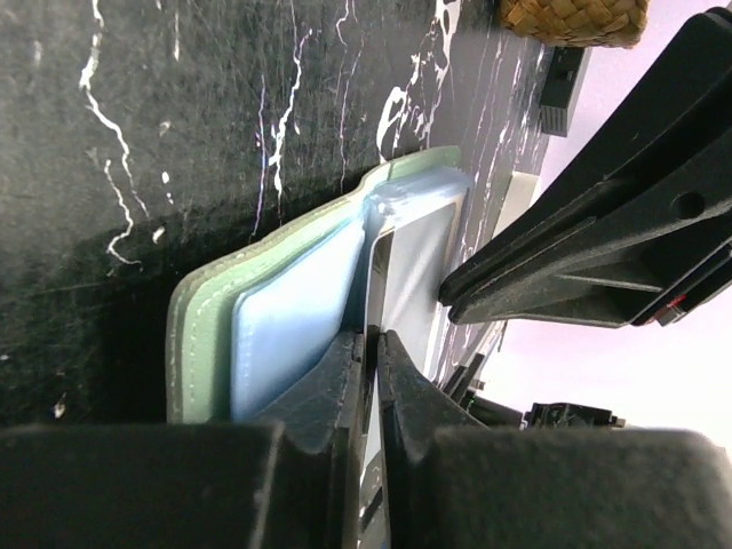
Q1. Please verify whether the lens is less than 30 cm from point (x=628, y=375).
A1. no

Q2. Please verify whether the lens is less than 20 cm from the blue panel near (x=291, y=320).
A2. yes

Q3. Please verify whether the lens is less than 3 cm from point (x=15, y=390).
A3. no

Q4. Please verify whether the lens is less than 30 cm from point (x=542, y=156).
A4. no

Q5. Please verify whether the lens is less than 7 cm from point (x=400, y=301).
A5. no

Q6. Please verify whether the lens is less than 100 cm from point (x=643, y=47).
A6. yes

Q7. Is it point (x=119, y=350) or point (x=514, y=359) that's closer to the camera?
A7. point (x=119, y=350)

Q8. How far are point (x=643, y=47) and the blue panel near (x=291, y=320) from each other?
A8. 64 cm

